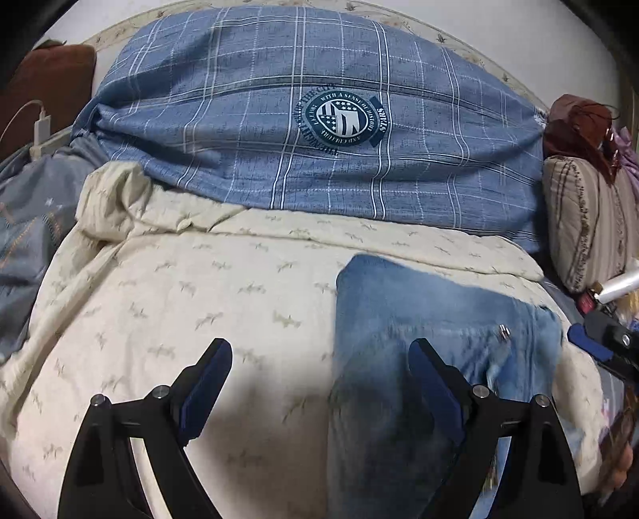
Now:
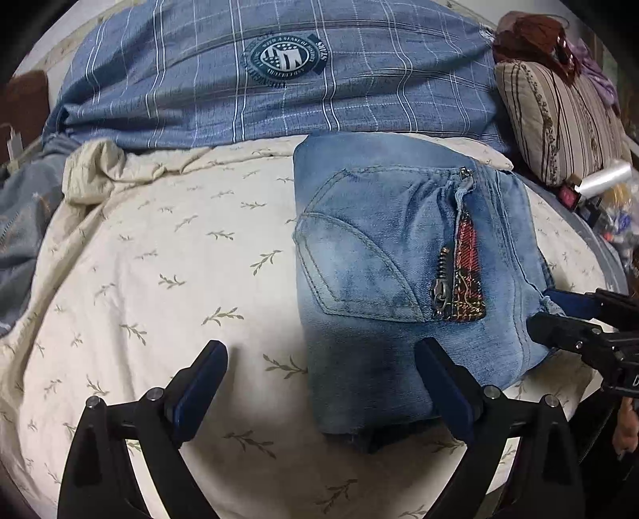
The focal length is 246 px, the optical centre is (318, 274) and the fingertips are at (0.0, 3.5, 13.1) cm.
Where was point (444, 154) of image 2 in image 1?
[487, 301]
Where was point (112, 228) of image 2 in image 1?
[124, 286]
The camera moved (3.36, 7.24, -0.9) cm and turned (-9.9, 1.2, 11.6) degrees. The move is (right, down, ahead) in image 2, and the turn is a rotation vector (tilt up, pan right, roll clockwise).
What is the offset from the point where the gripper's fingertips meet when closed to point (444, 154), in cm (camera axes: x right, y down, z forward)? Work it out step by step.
In image 1: (487, 301)
Lens distortion: too large to triangulate
Depth by eye ~ 16.5 cm
Right of the camera ~ 10.3 cm
Down from the camera ~ -9.9 cm
From the fingertips = (right, down, depth) - fingertips = (10.3, -9.9, 16.5) - (0.0, 3.5, 13.1) = (10.3, -13.4, 3.4) cm
Would the fingertips close on that exact spot? no
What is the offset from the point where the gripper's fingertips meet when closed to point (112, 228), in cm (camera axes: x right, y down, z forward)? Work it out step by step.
In image 1: (124, 286)
Lens distortion: too large to triangulate
Depth by eye ~ 20.3 cm
Right of the camera ~ -23.6 cm
Down from the camera ~ -5.3 cm
From the fingertips = (right, down, depth) - fingertips = (-23.6, -5.3, 20.3) - (0.0, 3.5, 13.1) = (-23.6, -8.8, 7.2) cm
Would the fingertips close on that exact spot? no
